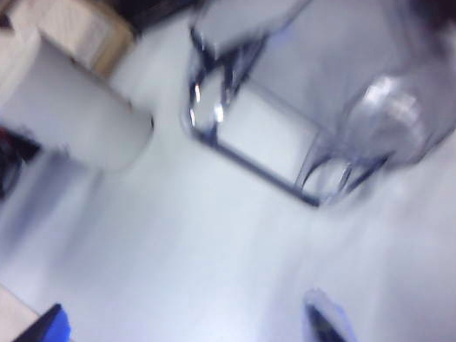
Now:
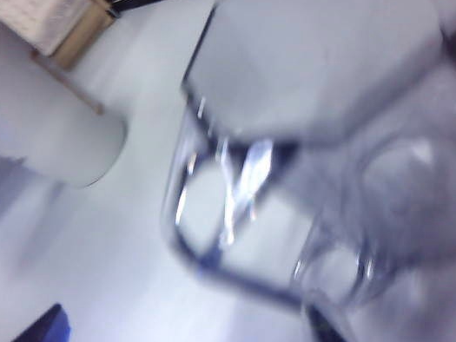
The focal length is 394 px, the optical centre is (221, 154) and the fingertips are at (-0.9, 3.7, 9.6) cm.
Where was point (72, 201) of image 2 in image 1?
[111, 187]
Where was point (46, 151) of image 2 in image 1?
[88, 138]
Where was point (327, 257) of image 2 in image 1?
[323, 168]
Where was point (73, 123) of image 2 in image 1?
[108, 117]
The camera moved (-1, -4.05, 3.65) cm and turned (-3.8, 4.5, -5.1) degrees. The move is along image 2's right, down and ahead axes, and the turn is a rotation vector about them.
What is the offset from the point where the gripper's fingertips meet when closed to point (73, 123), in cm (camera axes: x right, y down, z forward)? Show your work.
Match in image 1: (108, 117)
Lens distortion: small
Without the rotation = (108, 117) rotated by (3.8, -4.5, 5.1) degrees = (78, 77)
Disparity in y = 77 - 123 = -46 px
Pixels from centre = 77 - 154 = -77 px
Depth = (focal length * move down - pixels from centre * move ahead) / disparity = (394 * (-4.05) - (-77) * 3.65) / (-46) = (-1595.7 - (-281.05)) / (-46) = -1314.65 / (-46) = 28.6 cm
Right of the camera = (x - centre x) * depth / focal length = (73 - 221) * 28.6 / 394 = -10.7 cm
Down from the camera = (y - centre y) * depth / focal length = (123 - 154) * 28.6 / 394 = -2.3 cm
Offset = (right, down, depth) - fingertips = (-10.7, -2.3, 28.6) - (-0.9, 3.7, 9.6) = (-9.8, -6.0, 19.0) cm
If I closed now, would that point be between the fingertips? no
